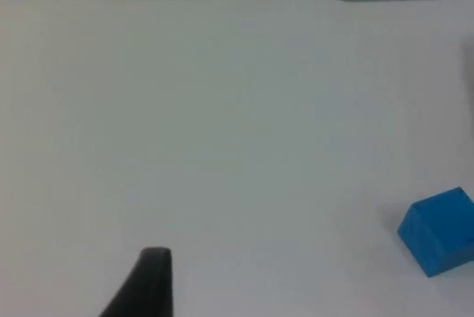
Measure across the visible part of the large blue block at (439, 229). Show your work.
Actual size ≈ 6.3 cm
Endpoints: (428, 198), (454, 267)
Size in pixels = √((454 - 428)² + (267 - 198)²) = 74 px
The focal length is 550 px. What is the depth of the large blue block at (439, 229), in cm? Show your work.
Depth = focal length × actual size / size in pixels = 550 × 6.3 / 74 = 46.8 cm
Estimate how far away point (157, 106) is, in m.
0.618
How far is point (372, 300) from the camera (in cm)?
47.3
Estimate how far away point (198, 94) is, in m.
0.629
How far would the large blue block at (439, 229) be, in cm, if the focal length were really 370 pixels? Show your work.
Depth = focal length × actual size / size in pixels = 370 × 6.3 / 74 = 31.5 cm
